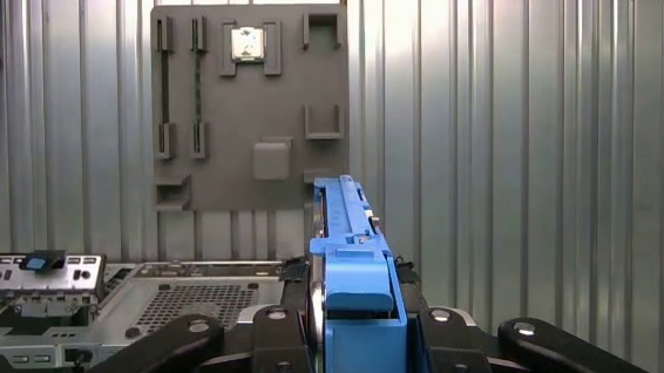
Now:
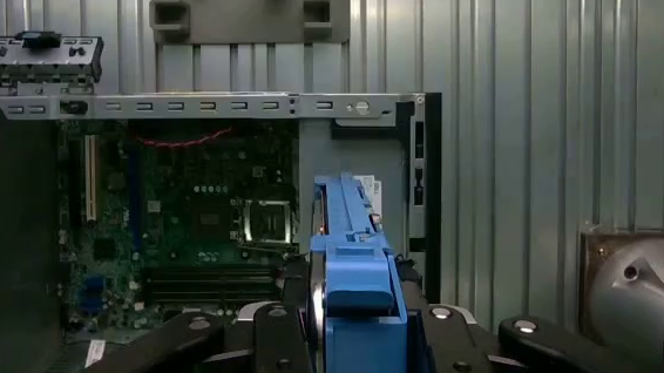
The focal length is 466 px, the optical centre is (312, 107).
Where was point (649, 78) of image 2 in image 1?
[645, 236]
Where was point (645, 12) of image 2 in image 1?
[641, 171]
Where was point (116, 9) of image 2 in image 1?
[118, 175]
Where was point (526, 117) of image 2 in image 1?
[522, 277]
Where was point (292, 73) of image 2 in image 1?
[292, 237]
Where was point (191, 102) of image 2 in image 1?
hidden
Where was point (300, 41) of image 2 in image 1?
[300, 207]
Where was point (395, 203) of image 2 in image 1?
out of view
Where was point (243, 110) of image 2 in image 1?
hidden
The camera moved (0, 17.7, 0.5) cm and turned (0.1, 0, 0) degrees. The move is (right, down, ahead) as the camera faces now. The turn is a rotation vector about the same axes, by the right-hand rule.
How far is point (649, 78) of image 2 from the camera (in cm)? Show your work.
Match in image 1: (645, 236)
Lens distortion: small
With the camera's turn undone = (645, 236) rotated by (-0.1, 0, 0) degrees = (645, 237)
Parallax in y = 237 - 78 = 159 px
Pixels from centre = 237 - 107 = 130 px
Depth = (focal length * move down - pixels from centre * move ahead) / parallax = (466 * 17.7 - 130 * 0.5) / 159 = (8248.2 - 65) / 159 = 8183.2 / 159 = 51.5 cm
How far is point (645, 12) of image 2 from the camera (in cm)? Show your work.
Match in image 1: (641, 171)
Lens distortion: small
With the camera's turn undone = (641, 171) rotated by (-0.1, 0, 0) degrees = (641, 172)
Parallax in y = 172 - 12 = 160 px
Pixels from centre = 172 - 107 = 65 px
Depth = (focal length * move down - pixels from centre * move ahead) / parallax = (466 * 17.7 - 65 * 0.5) / 160 = (8248.2 - 32.5) / 160 = 8215.7 / 160 = 51.3 cm
